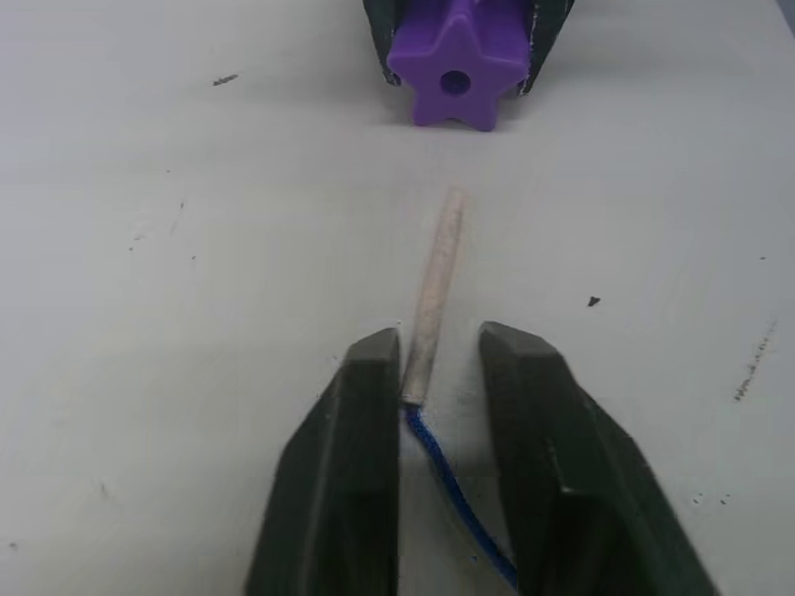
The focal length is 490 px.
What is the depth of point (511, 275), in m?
0.108
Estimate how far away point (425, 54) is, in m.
0.108
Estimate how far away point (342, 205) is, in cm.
11.9
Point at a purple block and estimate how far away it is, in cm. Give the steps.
Position in the image: (460, 50)
Edges: (388, 65), (528, 65)
Size in pixels = 528 - 388 = 140 px
Real size ≈ 3.2 cm
Distance from the camera = focal length · real size / size in pixels = 490 · 3.2 / 140 = 11.2 cm
